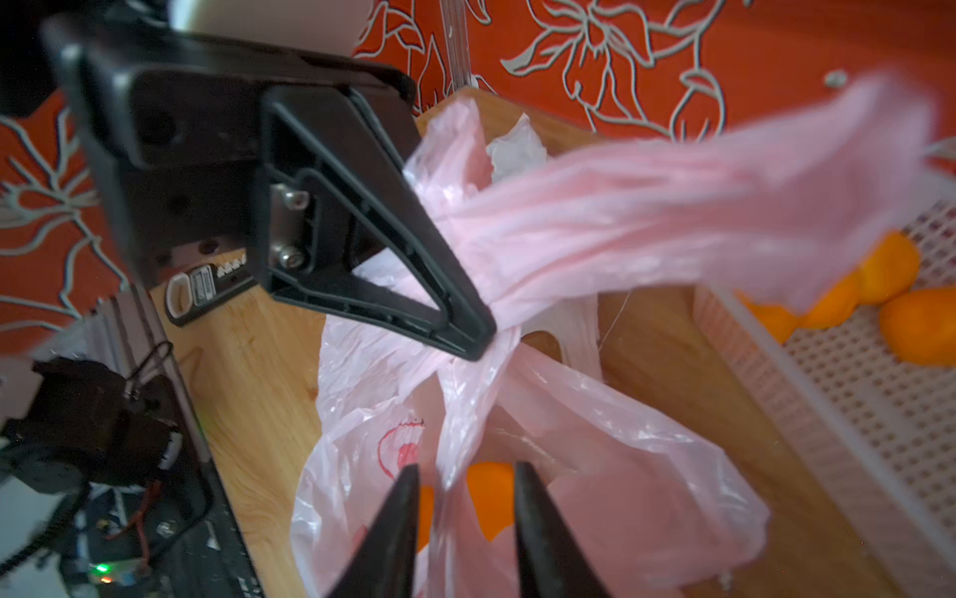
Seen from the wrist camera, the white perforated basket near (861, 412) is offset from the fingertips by 35.9 centimeters to the right.
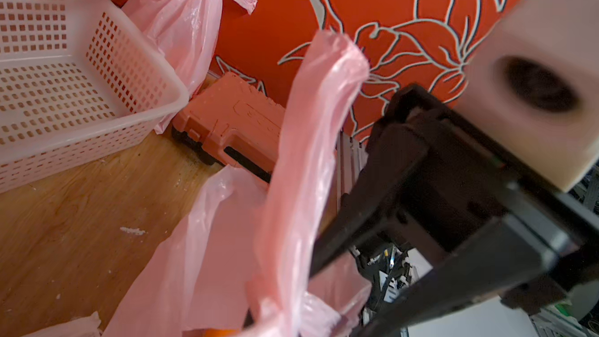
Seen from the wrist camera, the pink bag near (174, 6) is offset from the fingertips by 13.9 centimeters to the left.
